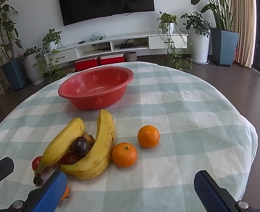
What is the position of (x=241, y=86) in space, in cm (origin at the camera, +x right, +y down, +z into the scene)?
(128.7, -26.7, 145.4)

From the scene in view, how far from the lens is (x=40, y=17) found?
1.897m

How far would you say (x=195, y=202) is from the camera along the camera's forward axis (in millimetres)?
157

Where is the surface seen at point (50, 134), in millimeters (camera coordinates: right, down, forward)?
(-179, 59, 312)

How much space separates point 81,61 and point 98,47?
0.341 meters

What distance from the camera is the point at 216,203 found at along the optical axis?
63 millimetres

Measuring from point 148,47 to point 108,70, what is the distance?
1705 millimetres

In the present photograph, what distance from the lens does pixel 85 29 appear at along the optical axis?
2123 millimetres

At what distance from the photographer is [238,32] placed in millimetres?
1802

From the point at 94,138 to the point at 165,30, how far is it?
1.955 metres

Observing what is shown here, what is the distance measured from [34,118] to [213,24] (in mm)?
2626

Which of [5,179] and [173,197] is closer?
[173,197]

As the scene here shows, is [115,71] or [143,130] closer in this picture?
[143,130]

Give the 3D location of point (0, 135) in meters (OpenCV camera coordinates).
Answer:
(-0.379, 0.069, 0.329)

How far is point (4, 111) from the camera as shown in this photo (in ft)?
5.443

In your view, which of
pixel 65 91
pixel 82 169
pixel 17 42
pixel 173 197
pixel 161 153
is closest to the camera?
pixel 173 197

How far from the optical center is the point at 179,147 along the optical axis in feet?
0.796

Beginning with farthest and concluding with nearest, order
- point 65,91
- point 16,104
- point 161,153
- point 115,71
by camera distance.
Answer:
point 16,104 > point 115,71 > point 65,91 > point 161,153

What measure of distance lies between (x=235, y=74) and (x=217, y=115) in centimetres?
197.6

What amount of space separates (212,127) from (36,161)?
327 millimetres

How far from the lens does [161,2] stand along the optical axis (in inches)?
74.07

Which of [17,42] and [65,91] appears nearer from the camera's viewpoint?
[65,91]

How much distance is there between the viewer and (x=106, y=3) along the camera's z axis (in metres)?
1.885
